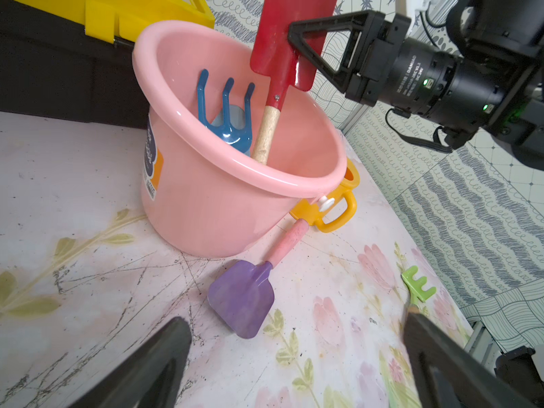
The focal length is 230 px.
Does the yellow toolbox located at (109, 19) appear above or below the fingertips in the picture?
Above
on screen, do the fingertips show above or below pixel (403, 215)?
Below
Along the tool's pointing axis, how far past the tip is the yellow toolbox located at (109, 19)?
8.3 inches
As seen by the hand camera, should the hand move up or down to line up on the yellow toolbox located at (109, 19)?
Up
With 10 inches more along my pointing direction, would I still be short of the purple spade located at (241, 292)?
No
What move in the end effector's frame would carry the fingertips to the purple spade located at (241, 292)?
2.7 inches to the left, 5.5 inches down, 5.7 inches forward
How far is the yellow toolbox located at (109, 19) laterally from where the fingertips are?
7.2 inches to the left
